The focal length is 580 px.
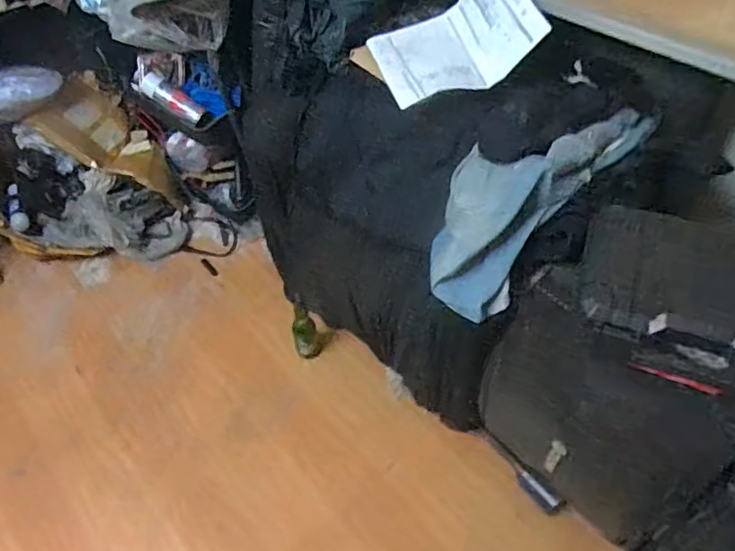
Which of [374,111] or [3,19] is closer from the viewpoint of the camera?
[374,111]

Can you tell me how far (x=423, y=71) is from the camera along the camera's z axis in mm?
1101

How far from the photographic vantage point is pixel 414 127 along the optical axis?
3.907 ft

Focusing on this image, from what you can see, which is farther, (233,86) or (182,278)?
(182,278)

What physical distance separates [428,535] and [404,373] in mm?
344

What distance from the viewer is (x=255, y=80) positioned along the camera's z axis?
1.361 meters

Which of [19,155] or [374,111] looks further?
[19,155]

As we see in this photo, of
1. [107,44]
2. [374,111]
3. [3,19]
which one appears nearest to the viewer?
[374,111]

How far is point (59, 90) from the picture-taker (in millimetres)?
1573

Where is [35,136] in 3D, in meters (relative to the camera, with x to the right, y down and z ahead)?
(-0.992, -0.416, 1.615)

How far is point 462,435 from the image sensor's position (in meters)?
1.394

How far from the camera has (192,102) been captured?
59.56 inches

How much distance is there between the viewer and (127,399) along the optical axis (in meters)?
1.422

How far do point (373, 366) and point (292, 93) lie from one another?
71.3cm

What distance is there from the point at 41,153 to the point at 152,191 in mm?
350

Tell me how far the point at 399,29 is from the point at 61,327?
1.238 m

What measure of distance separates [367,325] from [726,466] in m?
0.756

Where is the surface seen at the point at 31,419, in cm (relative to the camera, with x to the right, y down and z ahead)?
(-84.9, 36.1, 140.4)

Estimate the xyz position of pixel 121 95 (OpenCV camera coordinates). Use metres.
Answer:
(-0.744, -0.543, 1.656)

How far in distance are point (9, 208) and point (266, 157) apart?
2.820 feet

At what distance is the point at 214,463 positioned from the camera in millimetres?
1333

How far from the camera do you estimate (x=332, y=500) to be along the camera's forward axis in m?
1.304

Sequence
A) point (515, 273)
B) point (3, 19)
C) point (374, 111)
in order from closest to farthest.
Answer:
point (515, 273) < point (374, 111) < point (3, 19)
